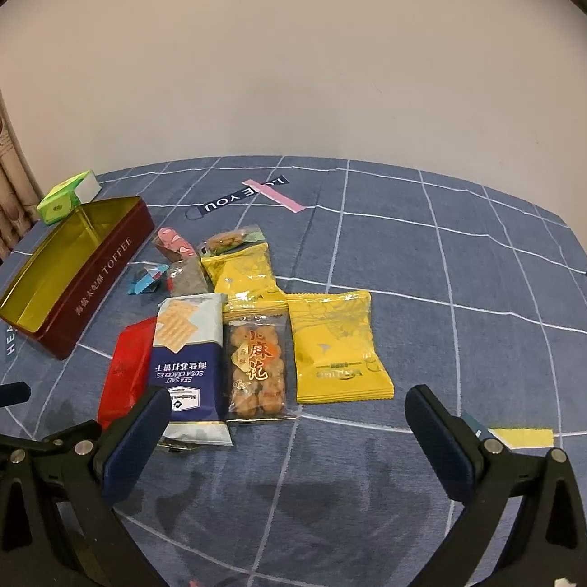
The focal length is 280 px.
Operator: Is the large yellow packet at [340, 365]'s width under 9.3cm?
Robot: Yes.
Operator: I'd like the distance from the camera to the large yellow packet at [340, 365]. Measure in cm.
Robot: 19.4cm.
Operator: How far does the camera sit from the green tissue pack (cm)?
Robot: 42.1cm.
